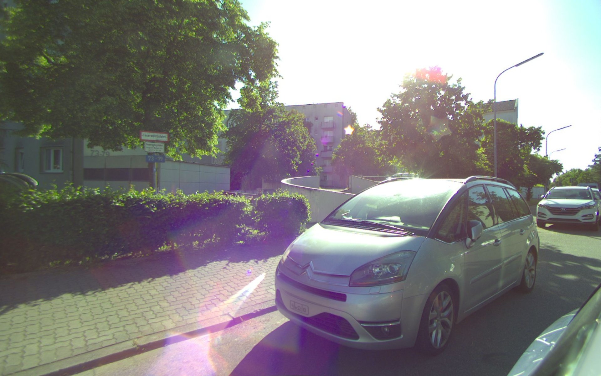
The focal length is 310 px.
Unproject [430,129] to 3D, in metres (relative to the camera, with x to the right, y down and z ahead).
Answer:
(7.12, -2.78, 16.46)

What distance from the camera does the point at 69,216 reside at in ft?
16.4

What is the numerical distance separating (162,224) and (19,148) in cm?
1650

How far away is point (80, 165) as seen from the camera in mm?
14917

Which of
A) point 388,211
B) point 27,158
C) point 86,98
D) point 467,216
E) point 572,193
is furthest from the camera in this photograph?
point 27,158

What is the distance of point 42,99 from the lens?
289 inches

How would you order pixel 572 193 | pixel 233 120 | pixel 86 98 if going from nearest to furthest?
pixel 86 98 < pixel 572 193 < pixel 233 120

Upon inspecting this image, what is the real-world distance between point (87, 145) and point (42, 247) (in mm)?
4777

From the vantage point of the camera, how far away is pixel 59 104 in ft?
24.3

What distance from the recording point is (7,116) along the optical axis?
9751mm

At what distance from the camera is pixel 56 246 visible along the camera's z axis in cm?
496

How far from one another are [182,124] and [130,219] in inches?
161

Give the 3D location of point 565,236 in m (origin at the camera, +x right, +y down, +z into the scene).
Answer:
(8.33, 1.55, 9.62)

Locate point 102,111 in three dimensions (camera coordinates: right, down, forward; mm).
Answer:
(-4671, -1678, 7471)

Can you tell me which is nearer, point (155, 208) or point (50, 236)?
point (50, 236)

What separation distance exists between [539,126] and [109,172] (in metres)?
31.3

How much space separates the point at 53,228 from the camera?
16.2 ft

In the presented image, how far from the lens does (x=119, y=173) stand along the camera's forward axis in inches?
663

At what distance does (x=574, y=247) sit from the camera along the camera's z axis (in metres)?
7.68

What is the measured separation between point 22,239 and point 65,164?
1286 centimetres

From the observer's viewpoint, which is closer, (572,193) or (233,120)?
(572,193)

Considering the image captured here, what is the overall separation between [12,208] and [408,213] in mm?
5598

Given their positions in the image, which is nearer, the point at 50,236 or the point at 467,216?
the point at 467,216
